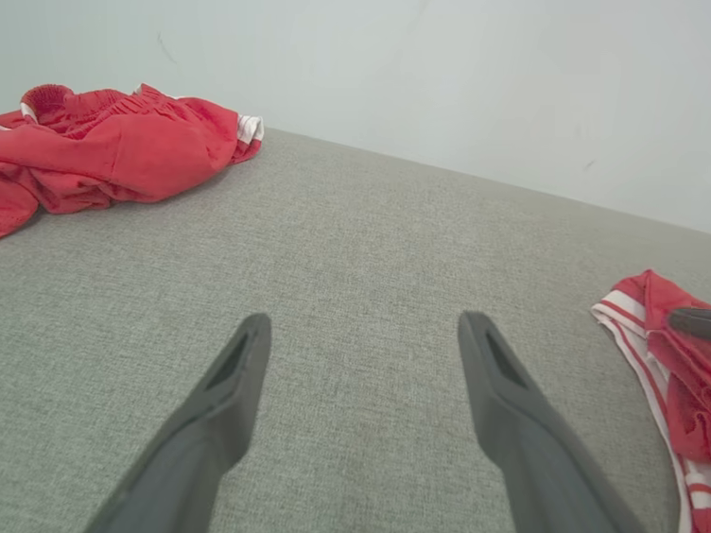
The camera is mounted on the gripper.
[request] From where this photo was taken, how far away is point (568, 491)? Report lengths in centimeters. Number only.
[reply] 6
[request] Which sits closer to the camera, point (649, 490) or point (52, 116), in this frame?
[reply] point (649, 490)
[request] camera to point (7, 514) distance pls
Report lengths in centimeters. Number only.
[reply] 15
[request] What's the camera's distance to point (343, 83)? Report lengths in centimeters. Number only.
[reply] 62
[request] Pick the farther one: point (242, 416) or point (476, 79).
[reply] point (476, 79)
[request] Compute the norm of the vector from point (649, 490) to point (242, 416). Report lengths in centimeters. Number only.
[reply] 20
